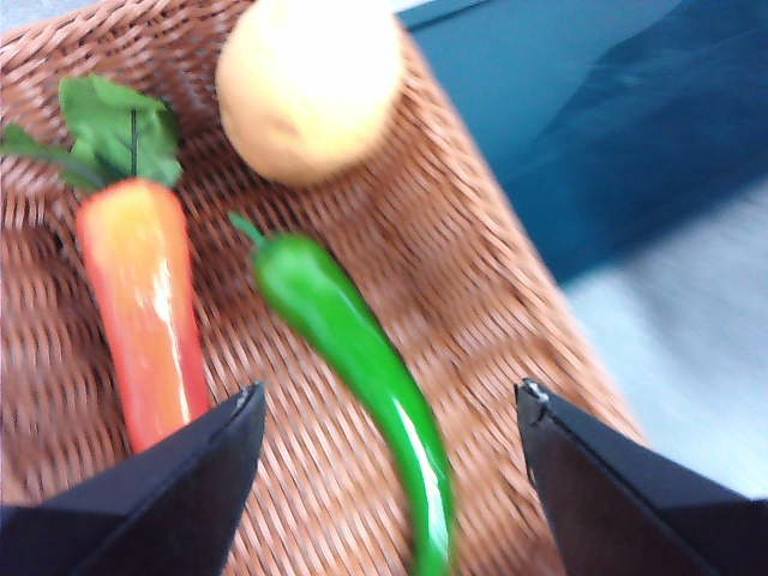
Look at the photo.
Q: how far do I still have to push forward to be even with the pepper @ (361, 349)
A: 7.6 centimetres
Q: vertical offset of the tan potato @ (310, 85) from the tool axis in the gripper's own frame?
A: 7.1 centimetres up
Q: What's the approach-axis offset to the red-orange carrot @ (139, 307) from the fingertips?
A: 7.1 centimetres
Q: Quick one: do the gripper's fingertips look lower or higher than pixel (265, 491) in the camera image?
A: higher
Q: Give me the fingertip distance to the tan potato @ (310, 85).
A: 11.6 centimetres
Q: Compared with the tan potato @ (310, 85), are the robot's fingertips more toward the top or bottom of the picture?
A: bottom
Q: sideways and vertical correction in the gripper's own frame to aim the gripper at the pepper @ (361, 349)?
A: 1.2 centimetres left, then 2.5 centimetres down
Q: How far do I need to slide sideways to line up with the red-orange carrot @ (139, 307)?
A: 9.3 centimetres left
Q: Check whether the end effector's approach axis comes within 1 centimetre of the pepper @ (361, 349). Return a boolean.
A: false
